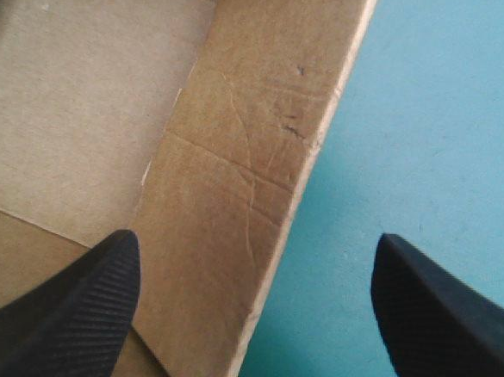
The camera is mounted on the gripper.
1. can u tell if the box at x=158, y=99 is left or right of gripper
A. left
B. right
A
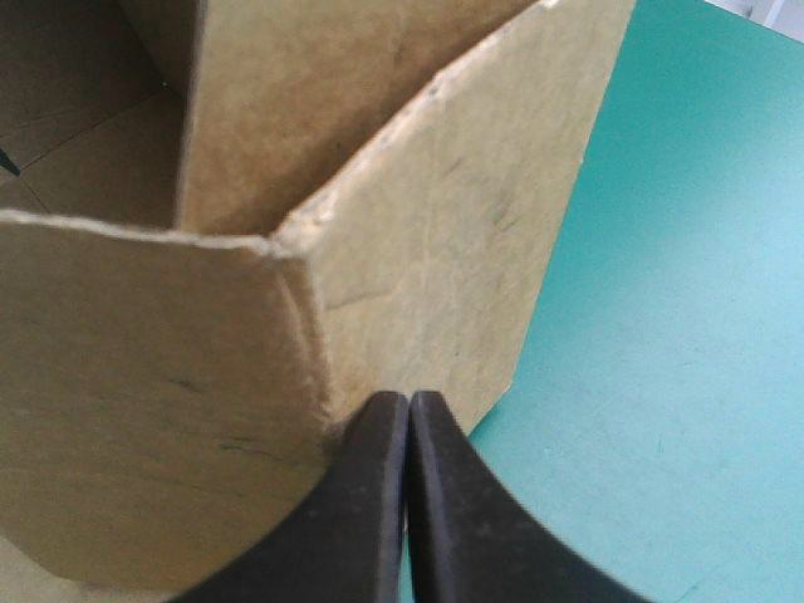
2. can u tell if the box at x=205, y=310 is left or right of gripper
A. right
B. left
B
